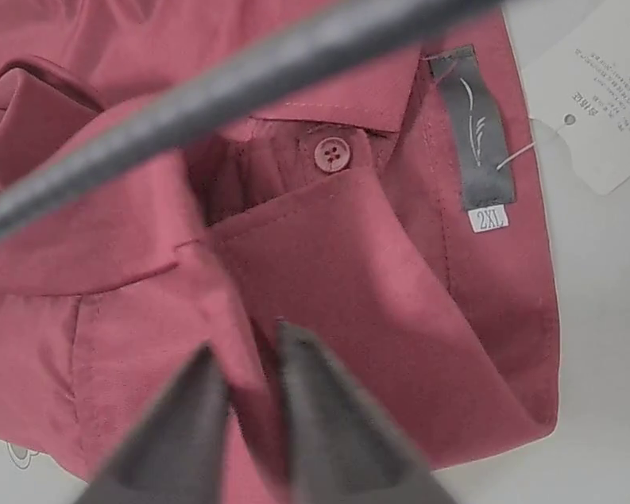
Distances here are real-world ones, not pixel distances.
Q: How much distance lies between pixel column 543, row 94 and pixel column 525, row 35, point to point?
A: Approx. 0.022 m
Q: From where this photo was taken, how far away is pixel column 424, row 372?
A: Approx. 0.094 m
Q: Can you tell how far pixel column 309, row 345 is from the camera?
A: Approx. 0.091 m
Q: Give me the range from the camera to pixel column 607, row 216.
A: Approx. 0.112 m
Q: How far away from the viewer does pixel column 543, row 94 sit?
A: Approx. 0.116 m
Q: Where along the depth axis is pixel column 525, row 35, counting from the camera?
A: Approx. 0.117 m
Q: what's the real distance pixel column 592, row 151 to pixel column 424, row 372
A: Approx. 0.082 m
